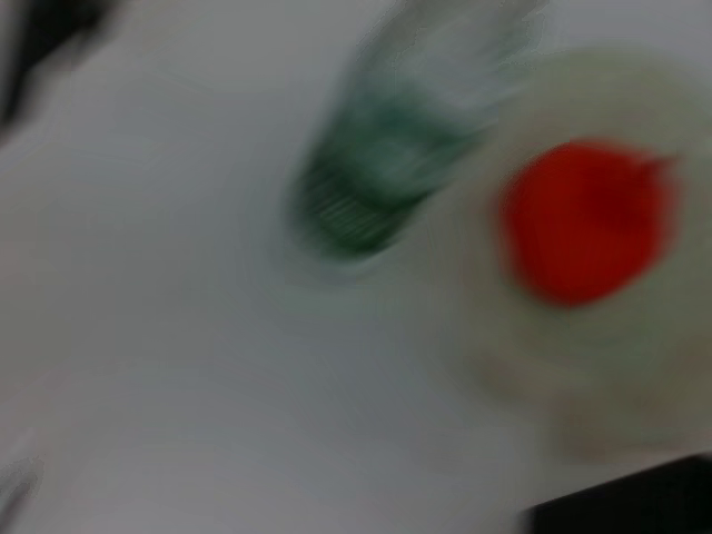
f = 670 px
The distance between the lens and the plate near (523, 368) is 372 millimeters.
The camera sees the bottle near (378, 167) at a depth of 260 millimeters.
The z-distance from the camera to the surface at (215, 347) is 319 millimeters.
